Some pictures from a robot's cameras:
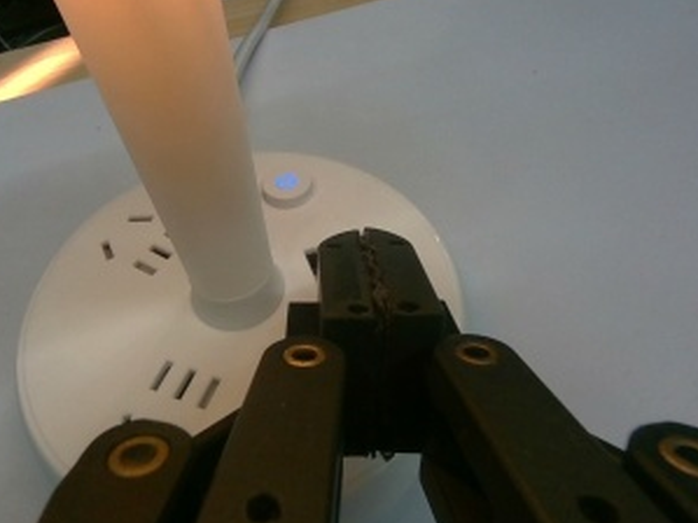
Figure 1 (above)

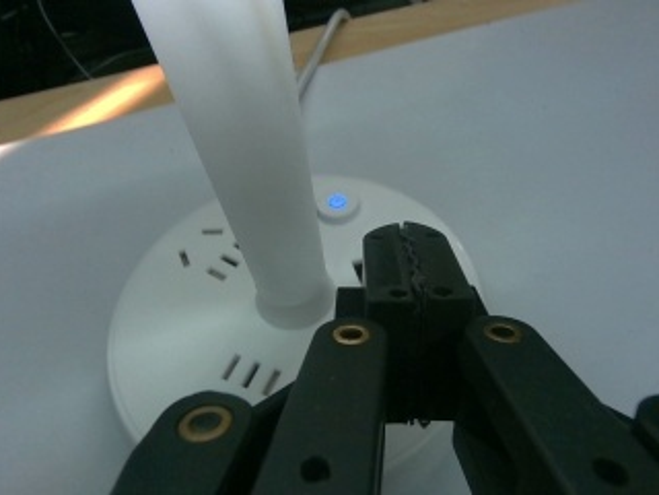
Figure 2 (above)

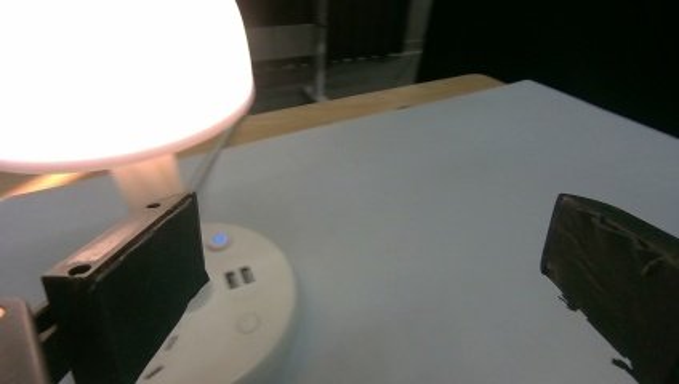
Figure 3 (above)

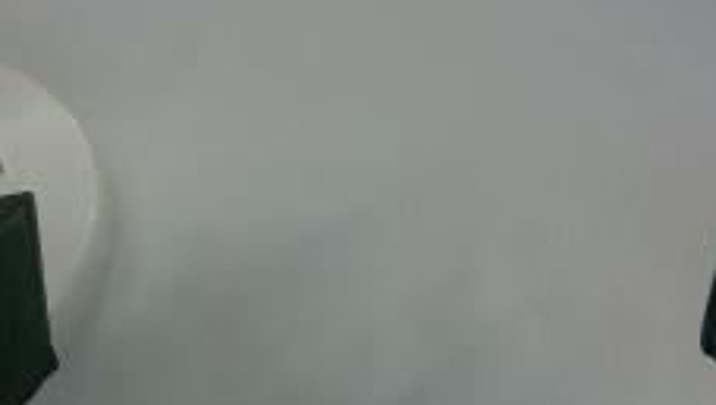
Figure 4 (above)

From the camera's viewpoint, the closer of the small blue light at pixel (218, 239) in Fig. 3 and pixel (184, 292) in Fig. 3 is pixel (184, 292) in Fig. 3.
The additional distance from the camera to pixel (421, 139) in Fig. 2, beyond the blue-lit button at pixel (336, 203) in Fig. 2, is 6.9 centimetres.
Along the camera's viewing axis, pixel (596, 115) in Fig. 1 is 22.2 centimetres out.
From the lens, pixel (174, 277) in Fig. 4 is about 19.4 centimetres away.
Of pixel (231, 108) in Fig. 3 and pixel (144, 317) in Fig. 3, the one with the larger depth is pixel (231, 108) in Fig. 3.
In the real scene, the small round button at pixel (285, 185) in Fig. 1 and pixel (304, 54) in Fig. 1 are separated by 13.5 centimetres, point to point.
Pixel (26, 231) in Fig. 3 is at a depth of 25.6 centimetres.
